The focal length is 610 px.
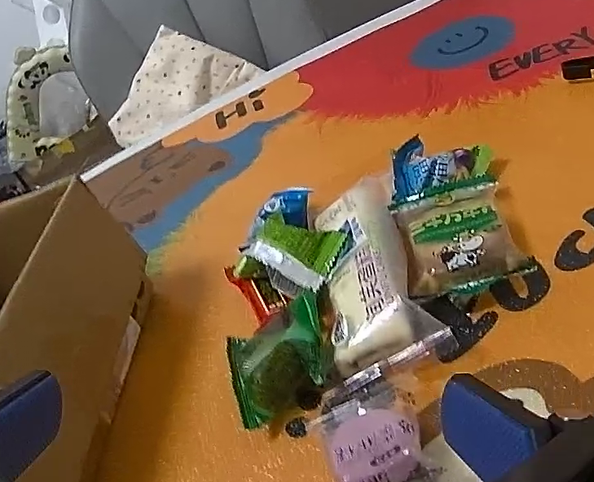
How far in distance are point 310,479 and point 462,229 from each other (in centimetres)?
14.1

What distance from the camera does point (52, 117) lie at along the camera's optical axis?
1.75 metres

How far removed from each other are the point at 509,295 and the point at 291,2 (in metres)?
0.83

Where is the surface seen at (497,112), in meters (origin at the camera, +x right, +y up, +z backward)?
(0.137, 0.086, -0.394)

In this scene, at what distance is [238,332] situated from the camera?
1.137 ft

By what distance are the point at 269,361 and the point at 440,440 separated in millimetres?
86

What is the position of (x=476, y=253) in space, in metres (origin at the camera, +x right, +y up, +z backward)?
(0.086, -0.006, -0.283)

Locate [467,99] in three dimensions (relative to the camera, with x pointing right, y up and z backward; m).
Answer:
(0.124, 0.101, -0.422)

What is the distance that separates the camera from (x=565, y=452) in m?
0.08

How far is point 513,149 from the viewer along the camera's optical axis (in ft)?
1.18

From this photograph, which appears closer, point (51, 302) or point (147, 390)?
point (51, 302)

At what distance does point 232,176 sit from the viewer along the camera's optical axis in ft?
1.60

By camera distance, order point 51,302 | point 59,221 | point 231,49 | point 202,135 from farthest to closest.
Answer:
point 231,49, point 202,135, point 59,221, point 51,302

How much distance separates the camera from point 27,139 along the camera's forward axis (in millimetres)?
1713

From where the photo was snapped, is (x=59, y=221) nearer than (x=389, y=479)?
No

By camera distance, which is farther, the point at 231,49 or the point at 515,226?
the point at 231,49

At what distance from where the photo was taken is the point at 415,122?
42.9cm

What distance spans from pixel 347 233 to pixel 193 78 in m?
0.83

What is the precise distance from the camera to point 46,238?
0.31 meters

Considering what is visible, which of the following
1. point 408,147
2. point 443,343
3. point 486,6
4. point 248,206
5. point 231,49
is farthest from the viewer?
point 231,49

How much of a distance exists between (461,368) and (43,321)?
0.21 meters

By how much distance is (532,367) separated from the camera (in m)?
0.25

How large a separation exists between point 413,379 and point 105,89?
98.0 centimetres
